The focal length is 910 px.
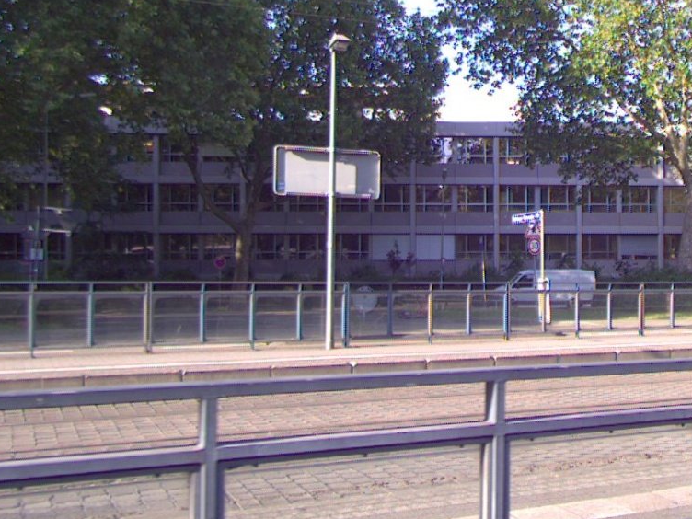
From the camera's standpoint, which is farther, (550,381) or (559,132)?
(559,132)

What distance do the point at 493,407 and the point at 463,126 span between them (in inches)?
2014

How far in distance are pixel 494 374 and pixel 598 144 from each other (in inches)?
1038

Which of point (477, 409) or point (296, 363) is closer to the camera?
point (477, 409)

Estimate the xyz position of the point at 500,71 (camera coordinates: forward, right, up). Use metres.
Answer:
(36.78, 6.31, 7.44)

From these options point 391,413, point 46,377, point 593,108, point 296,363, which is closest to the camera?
point 391,413

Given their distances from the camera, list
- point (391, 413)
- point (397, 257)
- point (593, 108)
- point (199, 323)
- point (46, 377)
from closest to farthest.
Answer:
1. point (391, 413)
2. point (46, 377)
3. point (199, 323)
4. point (593, 108)
5. point (397, 257)

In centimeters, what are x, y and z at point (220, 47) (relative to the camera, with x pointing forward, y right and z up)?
(2572, -328, 553)

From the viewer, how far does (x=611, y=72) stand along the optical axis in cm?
3410

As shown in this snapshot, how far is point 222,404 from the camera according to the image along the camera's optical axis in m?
10.2

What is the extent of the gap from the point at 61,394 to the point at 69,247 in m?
54.6

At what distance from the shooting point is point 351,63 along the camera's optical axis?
149 feet

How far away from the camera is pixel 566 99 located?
3769 cm

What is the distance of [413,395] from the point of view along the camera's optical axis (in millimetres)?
10328

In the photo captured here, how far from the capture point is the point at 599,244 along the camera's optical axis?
58.8m

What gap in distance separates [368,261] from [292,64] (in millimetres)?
16254

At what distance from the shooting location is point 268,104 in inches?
1764

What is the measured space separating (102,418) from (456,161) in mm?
51902

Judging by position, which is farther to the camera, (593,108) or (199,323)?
(593,108)

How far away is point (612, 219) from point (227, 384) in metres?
51.1

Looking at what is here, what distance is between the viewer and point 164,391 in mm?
10711

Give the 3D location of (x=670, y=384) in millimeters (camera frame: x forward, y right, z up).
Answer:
(10956, 4082, -1528)

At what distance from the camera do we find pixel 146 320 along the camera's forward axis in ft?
44.0
